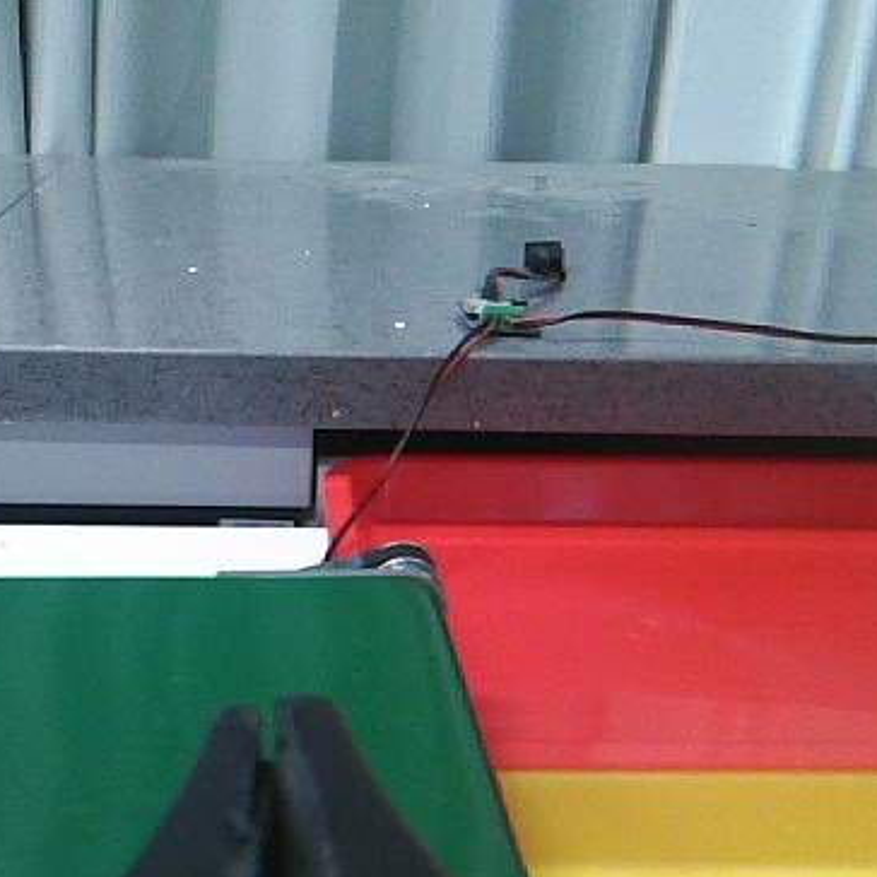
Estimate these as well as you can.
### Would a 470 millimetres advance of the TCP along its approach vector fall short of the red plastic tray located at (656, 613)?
no

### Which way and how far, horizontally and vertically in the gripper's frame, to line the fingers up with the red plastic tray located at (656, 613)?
Move 0.164 metres to the right and 0.170 metres down.

